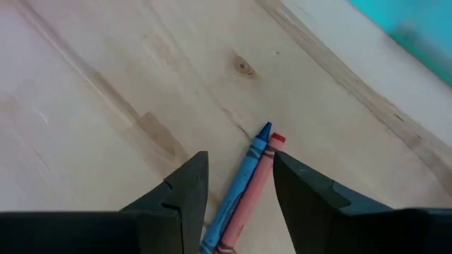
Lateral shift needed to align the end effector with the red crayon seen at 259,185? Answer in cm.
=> 1.0 centimetres to the right
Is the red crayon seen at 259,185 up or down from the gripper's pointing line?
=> down
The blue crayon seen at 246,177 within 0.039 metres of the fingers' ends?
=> yes
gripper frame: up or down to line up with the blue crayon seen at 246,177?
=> down
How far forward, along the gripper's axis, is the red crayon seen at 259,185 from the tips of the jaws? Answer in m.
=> approximately 0.019 metres
